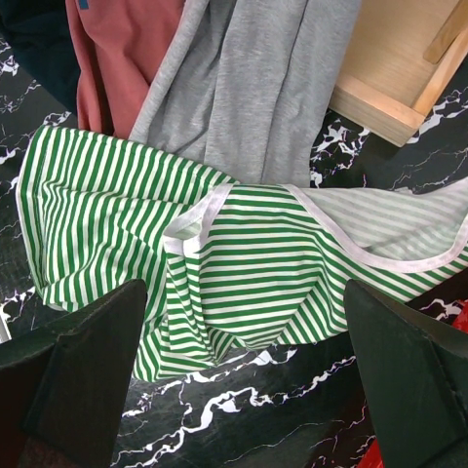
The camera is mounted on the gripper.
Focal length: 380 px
How much does the wrist need to advance for the fingertips to be even with the navy garment at (x=33, y=26) (centimeters)? Answer in JSON. Answer: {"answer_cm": 31.7}
Do you know how far the fingertips are from the green-striped garment at (x=246, y=265) (centimeters)? Answer in JSON. Answer: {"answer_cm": 19.7}
If you want to line up with the navy garment at (x=33, y=26), is it a left or a right move? Answer in JSON. Answer: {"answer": "left"}
